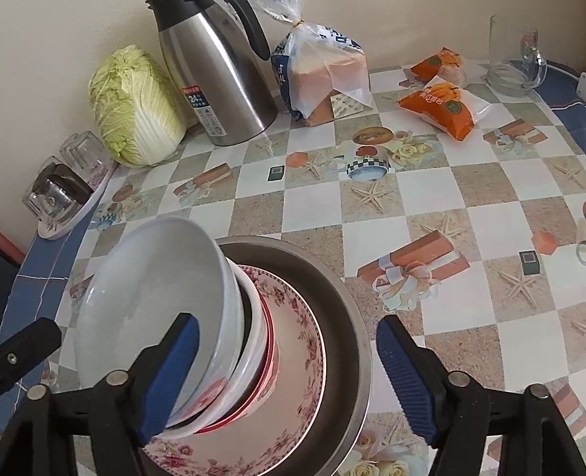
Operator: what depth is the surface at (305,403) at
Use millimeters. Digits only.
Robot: 184
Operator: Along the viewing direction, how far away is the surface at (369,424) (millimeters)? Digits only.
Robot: 198
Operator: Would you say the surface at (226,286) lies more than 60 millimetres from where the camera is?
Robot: yes
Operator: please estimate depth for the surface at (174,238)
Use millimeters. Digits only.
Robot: 159
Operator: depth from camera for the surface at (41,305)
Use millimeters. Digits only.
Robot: 401
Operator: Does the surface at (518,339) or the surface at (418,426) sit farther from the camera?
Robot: surface at (518,339)
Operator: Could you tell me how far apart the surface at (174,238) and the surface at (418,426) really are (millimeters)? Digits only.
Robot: 147
